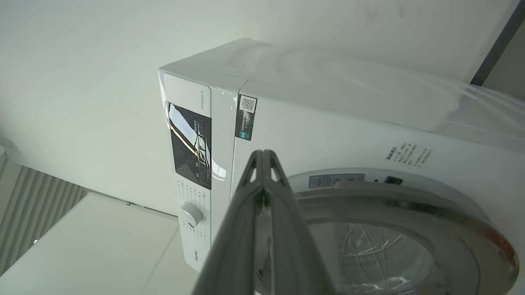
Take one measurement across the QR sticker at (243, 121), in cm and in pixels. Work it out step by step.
Real span: about 6.4 cm
Edges: (241, 138), (247, 96)
Span in the image = sqrt((247 - 241)^2 + (138 - 96)^2) = 42 px
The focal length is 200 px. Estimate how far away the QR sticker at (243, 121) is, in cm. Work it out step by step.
Distance = focal length * real span / span in the image = 200 * 6.4 / 42 = 30.5 cm
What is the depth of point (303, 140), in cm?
28.6
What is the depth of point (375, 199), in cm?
25.4
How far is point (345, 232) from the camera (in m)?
0.438
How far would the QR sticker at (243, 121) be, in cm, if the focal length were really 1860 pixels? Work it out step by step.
Distance = focal length * real span / span in the image = 1860 * 6.4 / 42 = 283.4 cm
